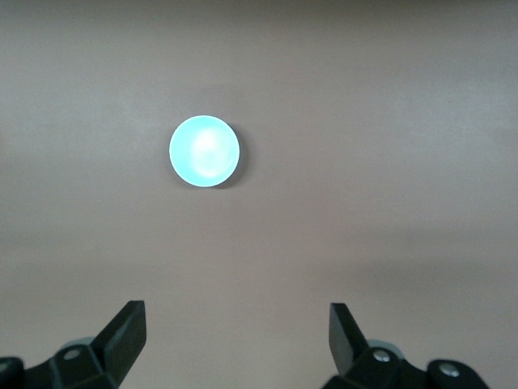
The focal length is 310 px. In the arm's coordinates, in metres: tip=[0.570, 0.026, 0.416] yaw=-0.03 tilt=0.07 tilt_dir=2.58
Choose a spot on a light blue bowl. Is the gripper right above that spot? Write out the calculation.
Light blue bowl: pixel (204, 147)
Going straight down, the gripper lands at: (265, 209)
Gap right in the image ≈ -0.108 m
Gap up in the image ≈ 0.114 m
Image right, in the arm's axes = (cos(yaw), sin(yaw)) = (cos(-0.03), sin(-0.03)) = (1.000, -0.030)
Image up, in the arm's axes = (-sin(yaw), cos(yaw)) = (0.030, 1.000)
Move = gap right × image right + gap up × image up = -0.108 × (1.000, -0.030) + 0.114 × (0.030, 1.000) = (-0.105, 0.117) m
New position = tip + move = (0.570, 0.026) + (-0.105, 0.117) = (0.465, 0.143) m
Distance to move = √((-0.105)² + 0.117²) = 0.157 m
Lined up (within 0.02 m)? 0.157 ≥ 0.02, so no
